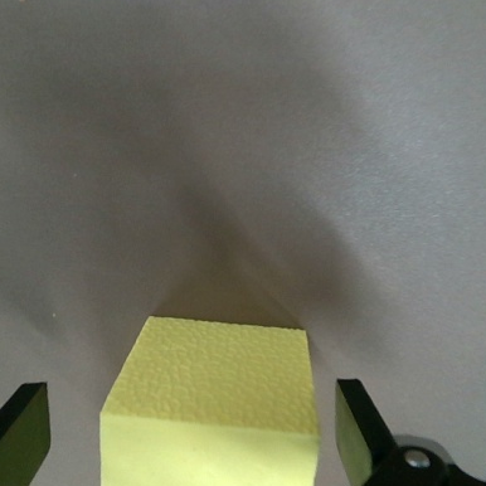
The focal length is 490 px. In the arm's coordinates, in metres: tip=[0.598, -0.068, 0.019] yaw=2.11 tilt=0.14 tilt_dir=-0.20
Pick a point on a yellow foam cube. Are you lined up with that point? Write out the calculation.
Yellow foam cube: pixel (212, 427)
Going straight down, the gripper lands at: (192, 389)
Gap right in the image ≈ 0.011 m
Gap up in the image ≈ 0.011 m, ignoring height (the point only appears below the landing spot because of the viewpoint)
Image right, in the arm's axes = (cos(yaw), sin(yaw)) = (cos(2.11), sin(2.11)) = (-0.513, 0.858)
Image up, in the arm's axes = (-sin(yaw), cos(yaw)) = (-0.858, -0.513)
Move = gap right · image right + gap up · image up = 0.011 · (-0.513, 0.858) + 0.011 · (-0.858, -0.513) = (-0.015, 0.004) m
Target = tip + move = (0.598, -0.068) + (-0.015, 0.004) = (0.583, -0.064) m
Length of the move = √((-0.015)² + 0.004²) = 0.016 m
Lined up (within 0.02 m)? 0.016 < 0.02, so yes
